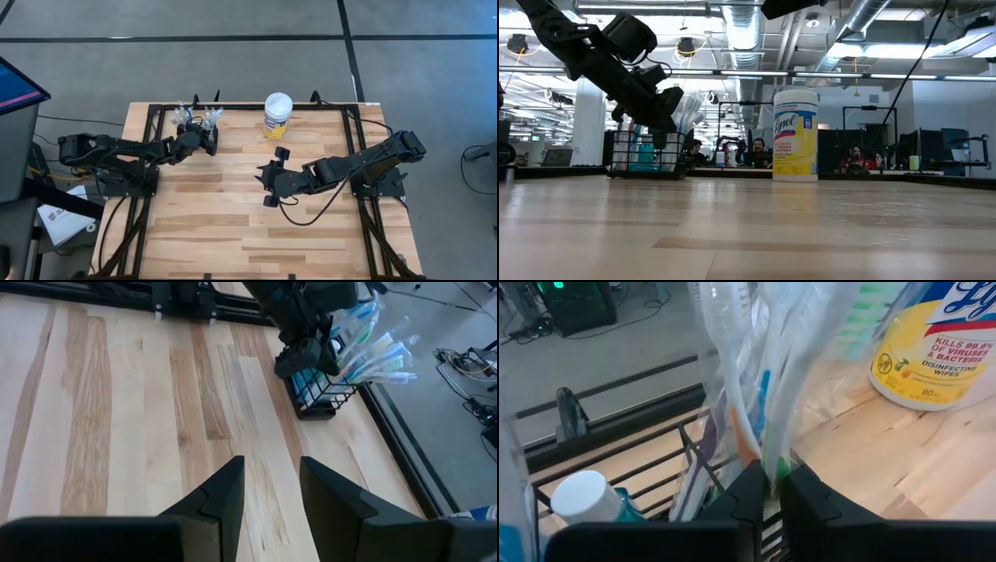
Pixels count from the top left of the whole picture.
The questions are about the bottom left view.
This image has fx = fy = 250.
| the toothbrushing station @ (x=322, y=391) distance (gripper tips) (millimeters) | 320 |
